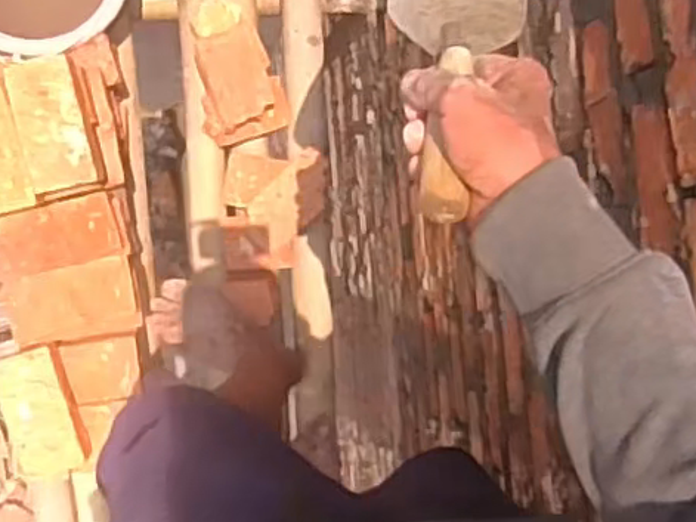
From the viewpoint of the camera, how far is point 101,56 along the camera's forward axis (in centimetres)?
111.4

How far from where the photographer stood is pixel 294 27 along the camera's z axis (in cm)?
129.6

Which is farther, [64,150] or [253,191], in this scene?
[253,191]

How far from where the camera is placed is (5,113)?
0.999 meters

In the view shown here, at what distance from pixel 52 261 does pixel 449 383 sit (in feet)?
1.748

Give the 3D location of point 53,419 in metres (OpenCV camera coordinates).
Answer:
(-0.366, 0.194, 1.068)

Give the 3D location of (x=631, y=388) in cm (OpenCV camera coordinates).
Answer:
(13.5, 6.0, 43.5)

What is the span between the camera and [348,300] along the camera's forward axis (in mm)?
1742

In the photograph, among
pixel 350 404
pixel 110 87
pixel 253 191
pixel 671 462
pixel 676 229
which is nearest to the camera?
pixel 671 462

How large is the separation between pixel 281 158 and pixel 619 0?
2.264 feet

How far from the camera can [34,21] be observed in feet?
3.719

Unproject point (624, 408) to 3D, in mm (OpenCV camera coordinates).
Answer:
(132, 71, 438)

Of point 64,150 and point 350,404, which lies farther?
point 350,404

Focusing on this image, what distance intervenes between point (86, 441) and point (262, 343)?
29.7 cm

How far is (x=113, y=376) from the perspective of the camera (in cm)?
110.4

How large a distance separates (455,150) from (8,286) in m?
0.787

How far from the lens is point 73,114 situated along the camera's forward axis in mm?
1014

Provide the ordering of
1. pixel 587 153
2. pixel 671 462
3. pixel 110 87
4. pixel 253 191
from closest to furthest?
pixel 671 462
pixel 587 153
pixel 110 87
pixel 253 191

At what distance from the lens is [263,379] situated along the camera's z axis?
128.0 centimetres

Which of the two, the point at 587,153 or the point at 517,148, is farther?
the point at 587,153

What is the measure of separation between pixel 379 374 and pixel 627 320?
114.9 centimetres

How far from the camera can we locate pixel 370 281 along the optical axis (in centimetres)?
158.3

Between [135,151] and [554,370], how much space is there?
94.2 cm
